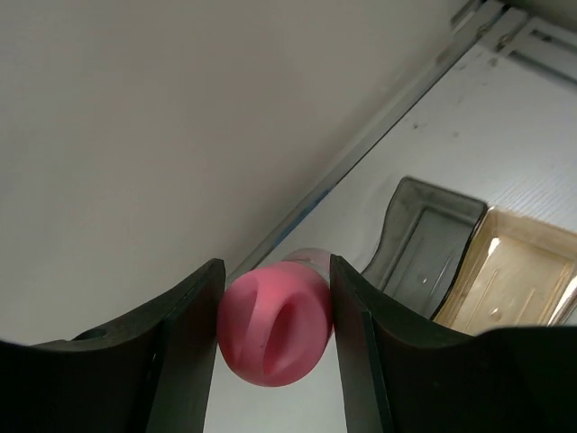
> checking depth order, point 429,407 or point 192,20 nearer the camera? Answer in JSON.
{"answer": "point 429,407"}
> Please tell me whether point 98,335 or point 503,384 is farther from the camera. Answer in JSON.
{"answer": "point 98,335"}
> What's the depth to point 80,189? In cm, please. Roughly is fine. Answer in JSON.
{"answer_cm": 27}
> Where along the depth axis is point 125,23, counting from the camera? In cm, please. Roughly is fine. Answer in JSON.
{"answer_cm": 21}
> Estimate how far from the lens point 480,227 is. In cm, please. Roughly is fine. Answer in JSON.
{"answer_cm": 29}
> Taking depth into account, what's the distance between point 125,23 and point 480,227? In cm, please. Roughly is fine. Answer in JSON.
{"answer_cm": 29}
